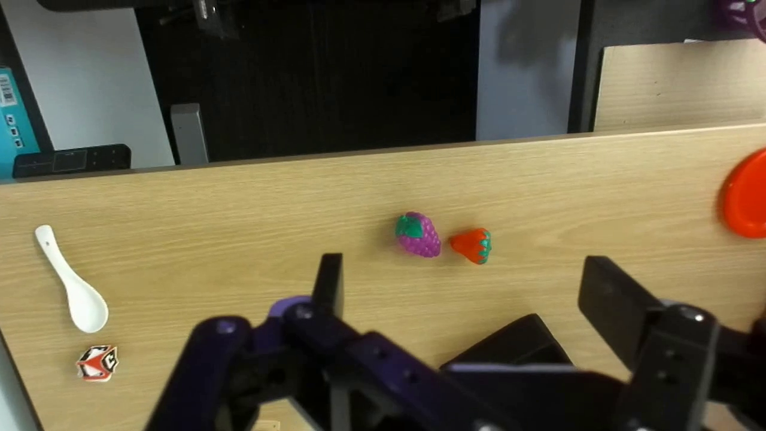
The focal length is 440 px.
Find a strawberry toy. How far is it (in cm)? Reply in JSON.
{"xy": [473, 245], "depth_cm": 55.4}
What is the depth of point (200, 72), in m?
1.203
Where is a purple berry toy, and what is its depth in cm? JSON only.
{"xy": [420, 237], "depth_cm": 52.8}
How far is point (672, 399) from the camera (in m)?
0.077
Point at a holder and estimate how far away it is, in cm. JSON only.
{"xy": [515, 342], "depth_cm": 61.7}
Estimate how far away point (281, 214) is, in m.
0.543
